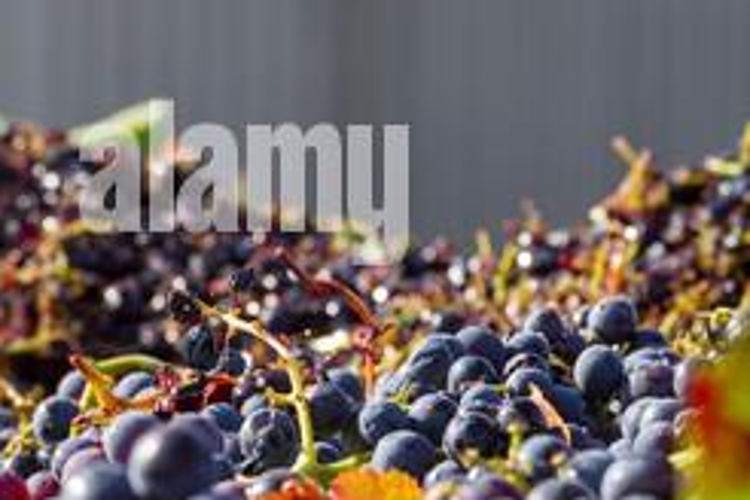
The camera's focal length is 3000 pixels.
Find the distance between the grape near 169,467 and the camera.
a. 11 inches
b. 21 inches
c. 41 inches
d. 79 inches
b
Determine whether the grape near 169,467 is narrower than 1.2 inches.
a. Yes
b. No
a
